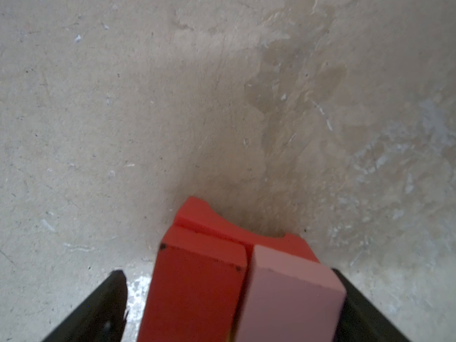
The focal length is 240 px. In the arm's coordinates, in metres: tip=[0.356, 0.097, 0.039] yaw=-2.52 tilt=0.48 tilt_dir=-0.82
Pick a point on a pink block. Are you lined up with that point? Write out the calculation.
Pink block: pixel (289, 305)
Going straight down, the gripper lands at: (221, 285)
Gap right in the image ≈ 0.022 m
Gap up in the image ≈ 0.004 m
Image right, in the arm's axes = (cos(yaw), sin(yaw)) = (cos(-2.52), sin(-2.52)) = (-0.813, -0.582)
Image up, in the arm's axes = (-sin(yaw), cos(yaw)) = (0.582, -0.813)
Move = gap right × image right + gap up × image up = 0.022 × (-0.813, -0.582) + 0.004 × (0.582, -0.813) = (-0.016, -0.016) m
New position = tip + move = (0.356, 0.097) + (-0.016, -0.016) = (0.340, 0.081) m
Length of the move = √((-0.016)² + (-0.016)²) = 0.023 m
Lined up (within 0.02 m)? 0.023 ≥ 0.02, so no
